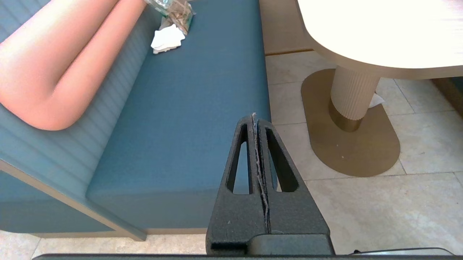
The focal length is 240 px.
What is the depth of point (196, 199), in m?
0.644
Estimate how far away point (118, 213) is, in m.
0.767
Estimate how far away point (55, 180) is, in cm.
57.6
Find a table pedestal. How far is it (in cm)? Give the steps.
Pixel: (354, 140)
Edges: (309, 133), (385, 112)
Size in the image = √((385 − 309)² + (133 − 112)²) = 79 px
True size ≈ 44.1 cm
Distance = focal length × true size / size in the image = 240 × 44.1 / 79 = 134.0 cm
